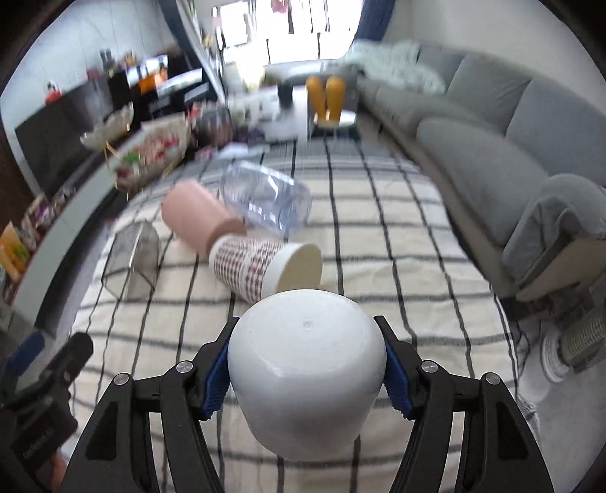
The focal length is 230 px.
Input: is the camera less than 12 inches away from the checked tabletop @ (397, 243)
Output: yes
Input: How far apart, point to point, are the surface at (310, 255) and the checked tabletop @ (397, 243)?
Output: 4 inches
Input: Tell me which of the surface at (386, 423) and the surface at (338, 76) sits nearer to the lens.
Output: the surface at (386, 423)
